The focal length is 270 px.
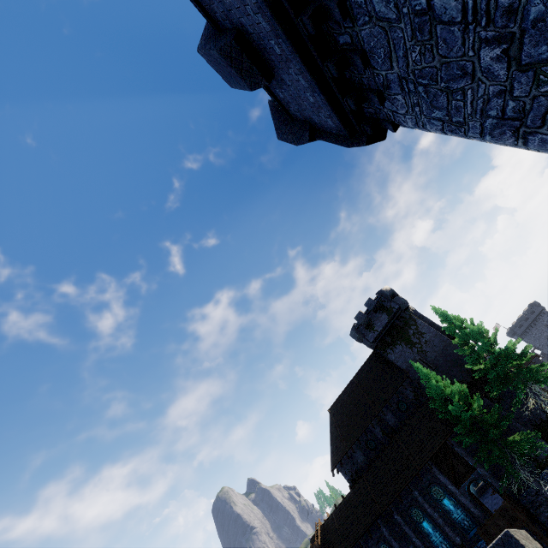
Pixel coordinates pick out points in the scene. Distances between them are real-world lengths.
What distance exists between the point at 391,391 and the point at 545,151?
32698 millimetres

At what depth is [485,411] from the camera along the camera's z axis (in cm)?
2248

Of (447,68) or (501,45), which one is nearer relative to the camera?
(501,45)

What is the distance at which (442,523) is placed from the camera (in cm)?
2427

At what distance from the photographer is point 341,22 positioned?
4.69m

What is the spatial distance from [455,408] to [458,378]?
7792 mm

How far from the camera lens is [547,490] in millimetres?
7906

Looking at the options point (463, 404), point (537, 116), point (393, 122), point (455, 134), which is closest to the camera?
point (537, 116)

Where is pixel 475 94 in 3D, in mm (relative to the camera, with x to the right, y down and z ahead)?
(3384, -3010, 4598)

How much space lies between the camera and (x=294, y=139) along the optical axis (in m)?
9.45

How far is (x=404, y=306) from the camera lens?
33.4m

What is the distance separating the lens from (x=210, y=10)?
20.6ft

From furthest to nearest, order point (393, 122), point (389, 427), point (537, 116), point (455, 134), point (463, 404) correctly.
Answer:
1. point (389, 427)
2. point (463, 404)
3. point (393, 122)
4. point (455, 134)
5. point (537, 116)

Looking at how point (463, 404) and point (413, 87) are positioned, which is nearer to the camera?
point (413, 87)

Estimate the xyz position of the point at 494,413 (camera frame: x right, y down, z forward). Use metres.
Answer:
(17.16, 10.90, 21.33)

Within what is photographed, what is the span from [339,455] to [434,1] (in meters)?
40.2

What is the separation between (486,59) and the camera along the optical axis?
3953 mm

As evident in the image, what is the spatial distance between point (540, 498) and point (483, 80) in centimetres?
3162

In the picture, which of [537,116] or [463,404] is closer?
[537,116]

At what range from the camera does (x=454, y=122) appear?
550 cm

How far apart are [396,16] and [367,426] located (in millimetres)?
37068

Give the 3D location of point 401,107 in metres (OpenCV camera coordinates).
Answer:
(2.80, -3.67, 6.04)

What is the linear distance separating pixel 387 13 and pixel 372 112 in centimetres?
276
